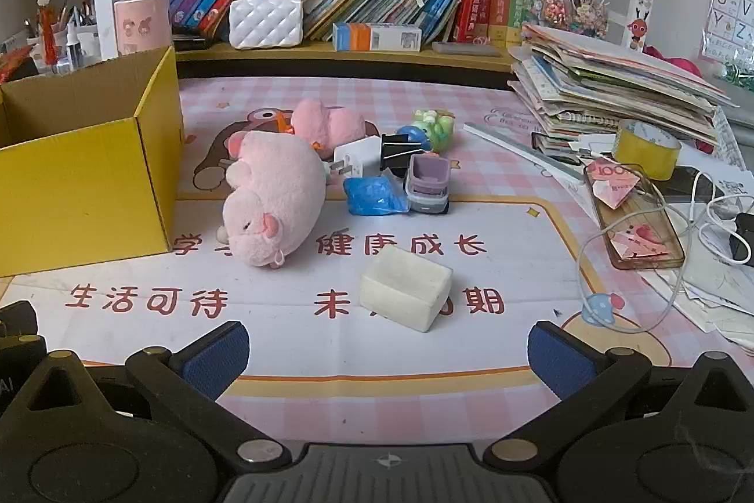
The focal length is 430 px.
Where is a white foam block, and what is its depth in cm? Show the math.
Pixel: (405, 289)
Opposite edges: (364, 271), (445, 304)
Span in pixels = sqrt((445 - 364)^2 + (304 - 271)^2) = 87 px
Actual span ≈ 5.8 cm
Depth = focal length * actual span / span in pixels = 430 * 5.8 / 87 = 28.7 cm
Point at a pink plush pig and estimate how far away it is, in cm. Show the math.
Pixel: (275, 196)
Opposite edges: (228, 196), (323, 205)
Span in pixels = sqrt((323 - 228)^2 + (205 - 196)^2) = 95 px
Actual span ≈ 7.2 cm
Depth = focal length * actual span / span in pixels = 430 * 7.2 / 95 = 32.6 cm
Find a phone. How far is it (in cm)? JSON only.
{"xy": [643, 237], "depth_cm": 36.4}
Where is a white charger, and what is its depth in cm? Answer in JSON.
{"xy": [356, 162], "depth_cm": 41.6}
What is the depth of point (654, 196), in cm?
41.4
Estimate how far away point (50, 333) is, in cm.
23.8
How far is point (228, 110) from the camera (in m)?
0.556
